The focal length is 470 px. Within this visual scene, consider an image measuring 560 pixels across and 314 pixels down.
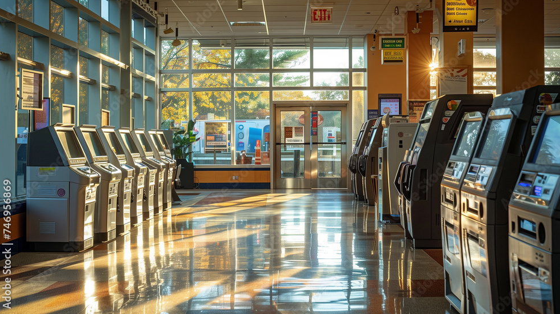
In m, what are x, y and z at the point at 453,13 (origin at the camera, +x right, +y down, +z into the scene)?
(2.43, -2.01, 6.56)

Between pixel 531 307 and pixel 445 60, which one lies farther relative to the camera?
pixel 445 60

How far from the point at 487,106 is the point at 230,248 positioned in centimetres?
322

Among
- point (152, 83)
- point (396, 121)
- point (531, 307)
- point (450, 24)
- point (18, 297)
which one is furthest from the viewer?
point (152, 83)

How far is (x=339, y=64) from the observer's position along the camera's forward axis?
12.6m

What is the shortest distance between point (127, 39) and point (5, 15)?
3.82 metres

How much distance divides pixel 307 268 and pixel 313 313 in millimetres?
1186

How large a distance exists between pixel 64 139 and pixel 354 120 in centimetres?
863

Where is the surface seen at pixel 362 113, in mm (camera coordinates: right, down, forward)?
(2211, -1171, 12618)

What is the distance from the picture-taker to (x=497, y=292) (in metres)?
2.58

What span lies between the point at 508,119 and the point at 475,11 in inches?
176

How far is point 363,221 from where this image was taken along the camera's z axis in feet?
23.3

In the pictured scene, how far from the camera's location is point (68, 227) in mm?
5062

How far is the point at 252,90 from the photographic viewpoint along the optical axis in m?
12.7

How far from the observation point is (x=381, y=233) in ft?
20.1

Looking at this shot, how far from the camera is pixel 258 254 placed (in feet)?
16.2

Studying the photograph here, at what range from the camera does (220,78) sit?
498 inches

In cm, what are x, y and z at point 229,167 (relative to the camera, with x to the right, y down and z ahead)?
(-137, 29, 1266)

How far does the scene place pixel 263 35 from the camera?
12.5m

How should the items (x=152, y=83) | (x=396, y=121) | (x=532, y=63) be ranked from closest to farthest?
(x=532, y=63) < (x=396, y=121) < (x=152, y=83)

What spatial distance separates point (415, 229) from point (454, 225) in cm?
229

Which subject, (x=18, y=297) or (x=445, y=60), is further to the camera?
(x=445, y=60)

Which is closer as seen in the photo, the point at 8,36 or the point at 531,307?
the point at 531,307
